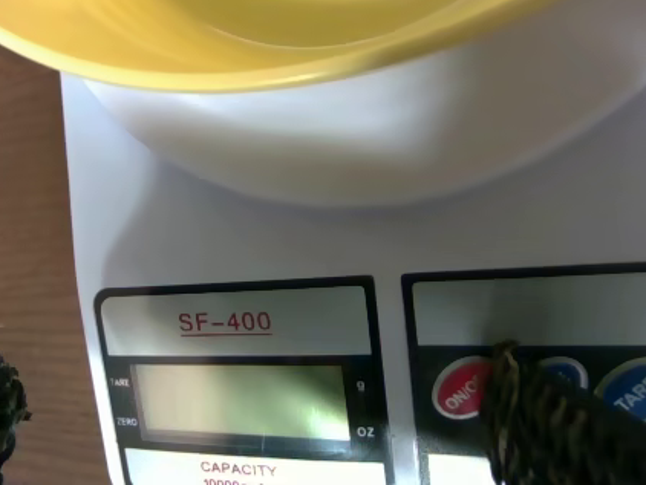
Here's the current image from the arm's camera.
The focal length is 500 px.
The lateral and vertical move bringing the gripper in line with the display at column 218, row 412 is 0.7 cm to the left and 2.2 cm down.
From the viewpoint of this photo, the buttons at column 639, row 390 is 9.0 cm away.
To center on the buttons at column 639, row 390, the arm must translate right.
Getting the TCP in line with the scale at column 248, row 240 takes 0.0 cm to the right and 1.8 cm up.
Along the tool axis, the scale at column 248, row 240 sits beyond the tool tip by 2.5 cm.
